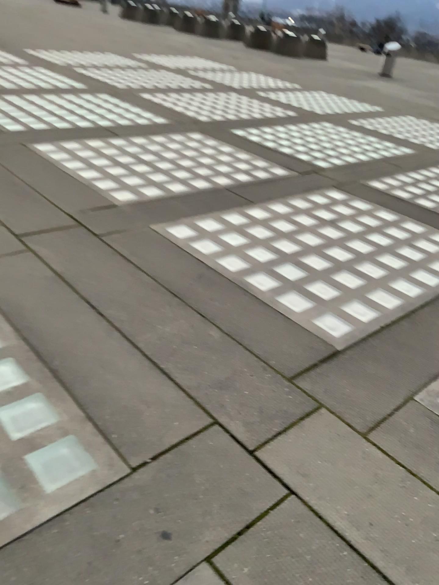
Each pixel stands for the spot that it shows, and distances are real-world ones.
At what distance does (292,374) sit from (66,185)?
271 centimetres

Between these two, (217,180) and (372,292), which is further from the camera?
(217,180)

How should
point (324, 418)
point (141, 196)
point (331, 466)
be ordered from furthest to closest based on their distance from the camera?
point (141, 196) → point (324, 418) → point (331, 466)

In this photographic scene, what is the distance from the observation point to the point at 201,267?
3098 mm

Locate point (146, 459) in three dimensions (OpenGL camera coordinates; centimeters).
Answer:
(-26, -62, -175)

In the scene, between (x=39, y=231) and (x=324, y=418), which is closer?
(x=324, y=418)

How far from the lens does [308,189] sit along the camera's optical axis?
4750mm

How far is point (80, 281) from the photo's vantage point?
9.09 ft

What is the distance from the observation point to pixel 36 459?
1.70 m

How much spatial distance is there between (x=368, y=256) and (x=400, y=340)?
110 centimetres

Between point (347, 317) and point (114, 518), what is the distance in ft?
5.65

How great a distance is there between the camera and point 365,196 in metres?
4.84

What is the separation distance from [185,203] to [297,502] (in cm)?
278

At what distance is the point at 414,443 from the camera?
1.99 metres

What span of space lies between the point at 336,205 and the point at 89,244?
7.73 ft

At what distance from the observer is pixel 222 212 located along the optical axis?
3932mm

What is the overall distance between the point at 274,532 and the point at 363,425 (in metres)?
0.67

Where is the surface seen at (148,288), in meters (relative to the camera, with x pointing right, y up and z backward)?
(-0.40, -0.01, -2.81)

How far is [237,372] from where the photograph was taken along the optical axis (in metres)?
2.25

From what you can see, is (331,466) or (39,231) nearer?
(331,466)

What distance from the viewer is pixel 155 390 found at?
6.81 feet

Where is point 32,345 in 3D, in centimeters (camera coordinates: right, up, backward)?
(-85, -27, -221)

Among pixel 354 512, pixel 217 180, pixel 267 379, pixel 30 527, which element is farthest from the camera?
pixel 217 180
